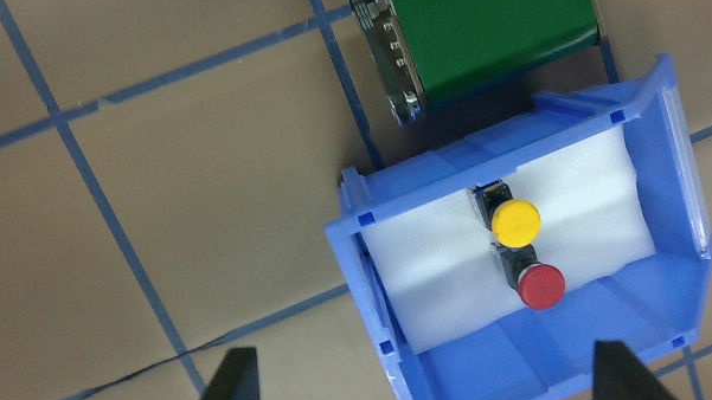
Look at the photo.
* **left or right from the jaws to the yellow button:** right
* **the yellow button ahead of fingertips along the gripper's pointing direction (centimeters):** 26
